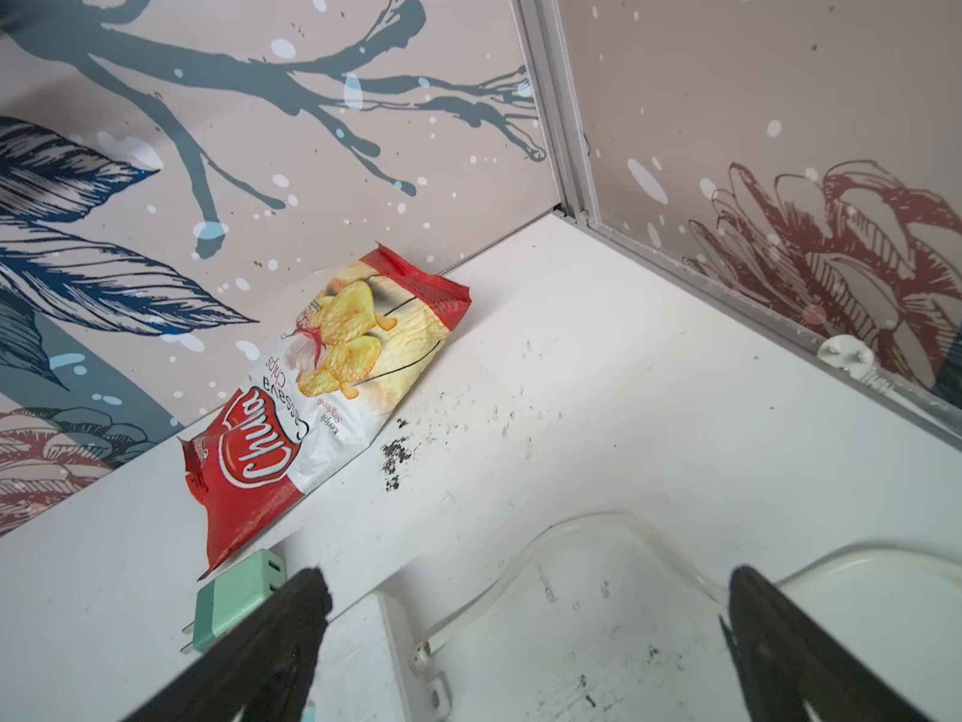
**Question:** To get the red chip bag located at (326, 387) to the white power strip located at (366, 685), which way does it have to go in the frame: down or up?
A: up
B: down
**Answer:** B: down

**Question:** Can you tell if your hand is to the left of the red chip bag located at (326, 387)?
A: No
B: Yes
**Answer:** A: No

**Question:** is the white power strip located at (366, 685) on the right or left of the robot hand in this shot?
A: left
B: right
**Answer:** A: left

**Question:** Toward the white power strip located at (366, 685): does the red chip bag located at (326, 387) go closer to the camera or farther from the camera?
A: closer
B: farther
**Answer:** A: closer

